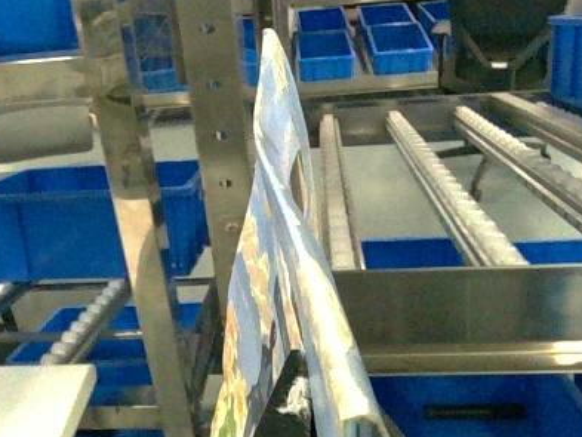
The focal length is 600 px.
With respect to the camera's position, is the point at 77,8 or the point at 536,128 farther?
the point at 536,128

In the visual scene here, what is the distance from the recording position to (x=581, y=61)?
111.9 centimetres

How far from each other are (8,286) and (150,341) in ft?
1.872

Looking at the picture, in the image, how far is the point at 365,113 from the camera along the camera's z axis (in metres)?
1.325

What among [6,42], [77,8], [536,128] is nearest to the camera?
[77,8]

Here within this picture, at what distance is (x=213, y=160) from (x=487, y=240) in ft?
0.980

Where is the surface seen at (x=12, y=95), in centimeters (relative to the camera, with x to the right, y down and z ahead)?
(-24.5, -10.9, 51.7)

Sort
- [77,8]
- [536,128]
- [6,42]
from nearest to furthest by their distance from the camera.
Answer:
[77,8]
[6,42]
[536,128]

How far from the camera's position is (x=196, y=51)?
529mm

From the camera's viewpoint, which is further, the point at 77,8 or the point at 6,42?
the point at 6,42

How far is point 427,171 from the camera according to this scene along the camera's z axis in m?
0.904

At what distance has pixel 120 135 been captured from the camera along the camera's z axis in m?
0.540

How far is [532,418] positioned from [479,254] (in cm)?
58.6

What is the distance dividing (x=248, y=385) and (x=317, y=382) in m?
0.075

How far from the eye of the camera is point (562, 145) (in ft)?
3.205

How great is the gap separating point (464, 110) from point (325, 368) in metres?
1.264

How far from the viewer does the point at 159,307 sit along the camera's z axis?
2.088ft

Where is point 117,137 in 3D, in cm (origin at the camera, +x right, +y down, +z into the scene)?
(-15.8, -7.4, 54.0)

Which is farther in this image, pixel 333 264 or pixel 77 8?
pixel 333 264

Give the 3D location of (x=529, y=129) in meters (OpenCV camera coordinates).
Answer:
(0.425, -0.159, 1.098)

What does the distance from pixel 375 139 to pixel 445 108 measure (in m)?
0.161

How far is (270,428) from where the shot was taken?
74 mm

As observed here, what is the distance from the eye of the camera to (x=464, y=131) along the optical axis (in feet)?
3.985
